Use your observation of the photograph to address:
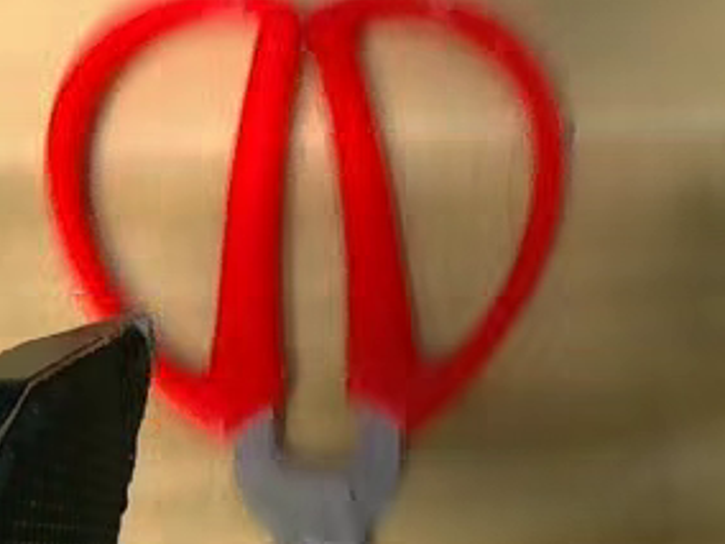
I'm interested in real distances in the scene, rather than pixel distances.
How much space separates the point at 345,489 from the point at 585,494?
4.0 cm

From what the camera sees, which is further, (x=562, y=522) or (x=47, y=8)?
(x=47, y=8)

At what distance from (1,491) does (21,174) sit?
130 millimetres

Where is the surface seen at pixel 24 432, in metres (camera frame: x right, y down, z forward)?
(-0.025, 0.012, 0.074)

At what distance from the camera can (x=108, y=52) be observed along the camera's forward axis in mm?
195

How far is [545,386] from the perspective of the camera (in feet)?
0.567

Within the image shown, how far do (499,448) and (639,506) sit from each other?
0.98 inches

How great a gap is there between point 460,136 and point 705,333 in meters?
0.059

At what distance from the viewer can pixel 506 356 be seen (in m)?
0.175

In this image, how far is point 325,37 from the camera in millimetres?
196

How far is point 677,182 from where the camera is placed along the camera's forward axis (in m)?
0.189

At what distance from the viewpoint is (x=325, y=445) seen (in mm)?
169

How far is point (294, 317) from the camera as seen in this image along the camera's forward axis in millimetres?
178

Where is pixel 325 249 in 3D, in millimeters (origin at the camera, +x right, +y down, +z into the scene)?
(-7, -4, 183)

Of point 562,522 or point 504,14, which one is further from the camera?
point 504,14

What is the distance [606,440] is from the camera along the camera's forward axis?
169 millimetres

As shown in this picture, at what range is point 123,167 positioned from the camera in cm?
19.0

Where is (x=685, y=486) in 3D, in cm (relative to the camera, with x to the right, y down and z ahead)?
(5.3, 3.6, 16.4)

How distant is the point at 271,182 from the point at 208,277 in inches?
0.81

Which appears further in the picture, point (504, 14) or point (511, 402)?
point (504, 14)

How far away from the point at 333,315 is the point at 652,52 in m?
0.086
